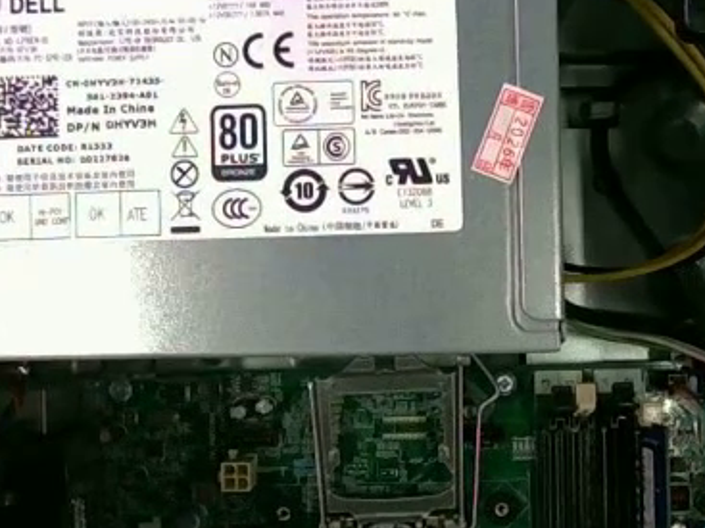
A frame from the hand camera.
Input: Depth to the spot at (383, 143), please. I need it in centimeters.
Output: Approx. 12.3 cm.
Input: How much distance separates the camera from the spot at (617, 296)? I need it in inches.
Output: Approx. 10.6 in.
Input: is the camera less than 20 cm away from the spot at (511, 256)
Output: Yes.
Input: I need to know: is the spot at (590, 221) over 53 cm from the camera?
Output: No.
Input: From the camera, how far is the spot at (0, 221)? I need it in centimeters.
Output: Approx. 12.4 cm.
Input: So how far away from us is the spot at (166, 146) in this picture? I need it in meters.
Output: Approx. 0.124 m.
